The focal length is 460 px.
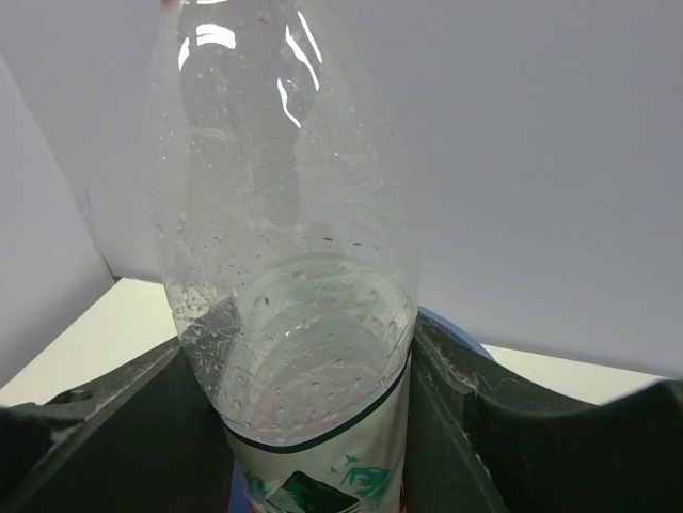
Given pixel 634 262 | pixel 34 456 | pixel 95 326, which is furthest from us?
pixel 95 326

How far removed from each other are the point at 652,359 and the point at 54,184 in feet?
2.978

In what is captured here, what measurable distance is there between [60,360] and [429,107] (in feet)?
2.123

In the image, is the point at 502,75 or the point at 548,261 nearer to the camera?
the point at 502,75

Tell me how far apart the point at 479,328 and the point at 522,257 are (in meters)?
0.136

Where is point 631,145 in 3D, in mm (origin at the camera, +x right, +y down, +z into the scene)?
(277, -106, 447)

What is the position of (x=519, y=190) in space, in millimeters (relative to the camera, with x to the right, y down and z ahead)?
(194, -72, 512)

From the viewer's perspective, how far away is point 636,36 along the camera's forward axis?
39.6 centimetres

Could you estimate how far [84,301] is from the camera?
830mm

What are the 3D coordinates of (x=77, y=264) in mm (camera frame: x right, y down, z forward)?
(-471, 14, 807)

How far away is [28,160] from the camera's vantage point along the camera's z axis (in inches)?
27.38

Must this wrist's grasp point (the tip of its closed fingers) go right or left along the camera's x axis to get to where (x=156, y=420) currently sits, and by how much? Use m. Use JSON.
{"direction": "left", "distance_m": 0.022}

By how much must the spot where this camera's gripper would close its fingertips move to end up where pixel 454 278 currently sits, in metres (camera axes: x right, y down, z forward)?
(0.155, 0.011, 0.463)

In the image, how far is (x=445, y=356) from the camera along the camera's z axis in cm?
9.9

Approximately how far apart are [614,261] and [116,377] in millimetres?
558

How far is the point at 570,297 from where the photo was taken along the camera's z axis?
568 mm

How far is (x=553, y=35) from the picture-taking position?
0.416m

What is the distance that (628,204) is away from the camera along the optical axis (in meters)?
0.480

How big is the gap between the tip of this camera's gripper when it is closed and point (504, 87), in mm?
394

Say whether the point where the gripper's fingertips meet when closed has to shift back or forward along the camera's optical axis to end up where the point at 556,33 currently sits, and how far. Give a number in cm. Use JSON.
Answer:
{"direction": "forward", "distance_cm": 26.5}

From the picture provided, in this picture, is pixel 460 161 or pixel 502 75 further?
pixel 460 161

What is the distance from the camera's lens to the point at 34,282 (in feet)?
2.403

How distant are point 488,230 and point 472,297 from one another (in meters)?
0.109

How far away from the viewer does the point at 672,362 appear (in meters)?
0.571

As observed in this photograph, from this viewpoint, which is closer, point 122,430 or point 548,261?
point 122,430

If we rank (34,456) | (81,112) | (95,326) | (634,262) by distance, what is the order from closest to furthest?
1. (34,456)
2. (634,262)
3. (81,112)
4. (95,326)
